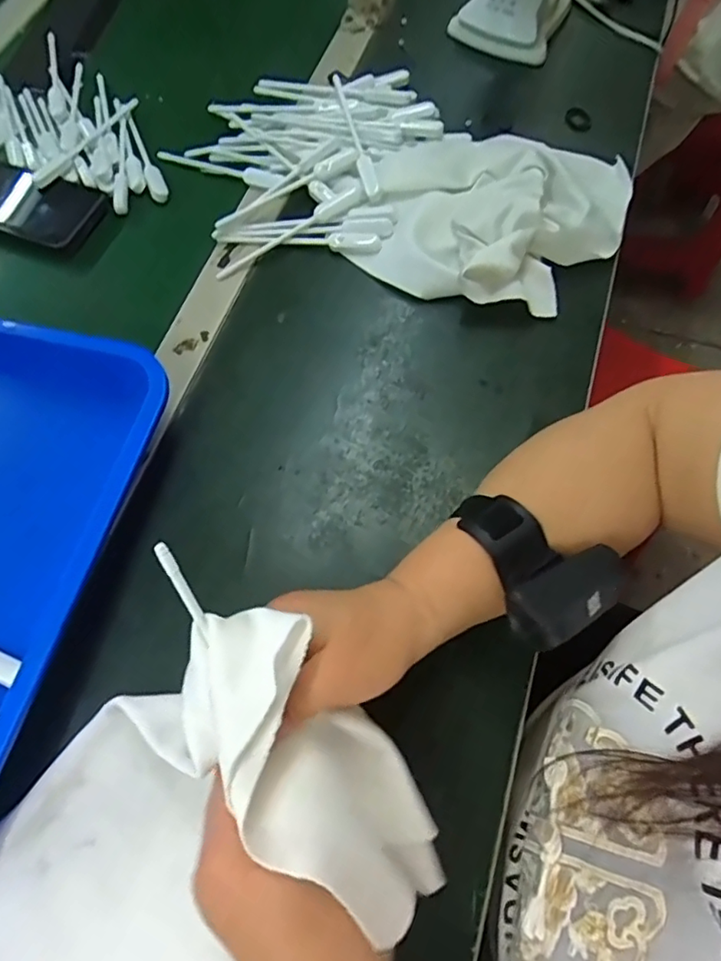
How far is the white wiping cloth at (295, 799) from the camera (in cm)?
25.6
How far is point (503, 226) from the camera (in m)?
0.46
